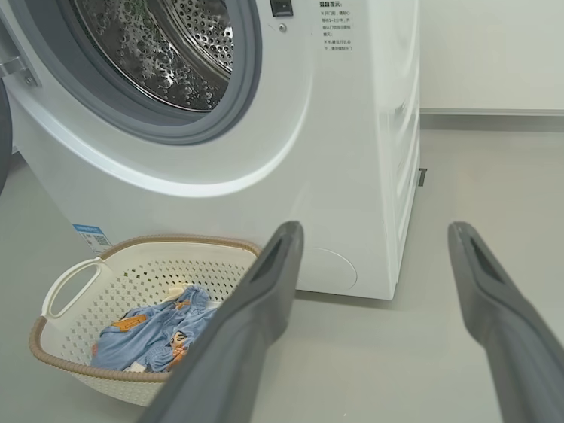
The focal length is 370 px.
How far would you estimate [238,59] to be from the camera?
1.499 feet

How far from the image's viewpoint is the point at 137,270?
2.313 feet

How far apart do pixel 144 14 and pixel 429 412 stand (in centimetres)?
82.6

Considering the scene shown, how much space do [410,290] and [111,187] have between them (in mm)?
529

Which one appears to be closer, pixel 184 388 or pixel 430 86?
pixel 184 388

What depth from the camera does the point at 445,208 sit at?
81.2 centimetres

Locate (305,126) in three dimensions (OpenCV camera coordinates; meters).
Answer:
(0.028, -0.103, 0.456)

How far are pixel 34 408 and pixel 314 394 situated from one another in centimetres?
44.5

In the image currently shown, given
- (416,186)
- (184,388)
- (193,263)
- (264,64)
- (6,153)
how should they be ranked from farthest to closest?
(416,186) > (193,263) > (6,153) > (264,64) > (184,388)

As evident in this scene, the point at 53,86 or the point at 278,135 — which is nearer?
the point at 278,135

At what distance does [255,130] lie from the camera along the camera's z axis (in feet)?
1.68

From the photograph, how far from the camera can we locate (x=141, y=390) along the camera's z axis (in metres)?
0.52

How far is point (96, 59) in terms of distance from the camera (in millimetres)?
612

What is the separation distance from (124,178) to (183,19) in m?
0.35

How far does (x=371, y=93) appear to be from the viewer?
40.1cm

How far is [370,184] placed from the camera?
473 millimetres

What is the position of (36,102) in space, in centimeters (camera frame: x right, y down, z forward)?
(-35.7, -16.0, 63.1)

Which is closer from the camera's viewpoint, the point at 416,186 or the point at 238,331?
the point at 238,331

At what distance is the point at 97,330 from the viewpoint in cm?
64.5

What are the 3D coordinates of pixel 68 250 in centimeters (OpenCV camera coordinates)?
(-49.4, 9.2, 98.5)

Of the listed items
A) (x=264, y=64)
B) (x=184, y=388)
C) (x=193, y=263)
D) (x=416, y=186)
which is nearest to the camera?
(x=184, y=388)

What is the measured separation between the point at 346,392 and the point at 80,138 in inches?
22.01

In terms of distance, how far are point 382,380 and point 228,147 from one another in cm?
40.6
